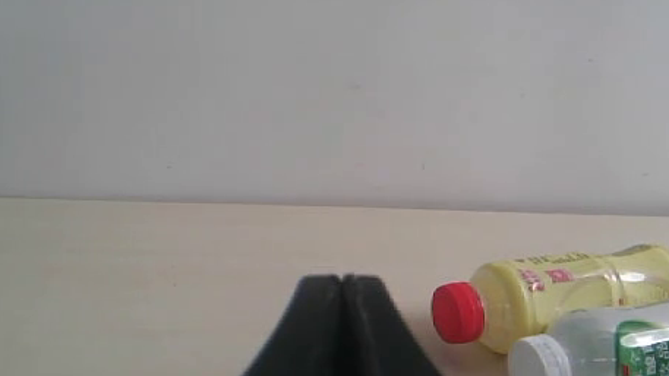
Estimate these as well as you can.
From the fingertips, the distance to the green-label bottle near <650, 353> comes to 39.0 centimeters.
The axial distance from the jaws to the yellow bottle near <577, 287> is 33.8 centimeters.
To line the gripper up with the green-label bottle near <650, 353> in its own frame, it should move 18.9 centimeters to the right and 20.9 centimeters down.
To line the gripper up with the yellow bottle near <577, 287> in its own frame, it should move 16.5 centimeters to the right and 20.5 centimeters down.
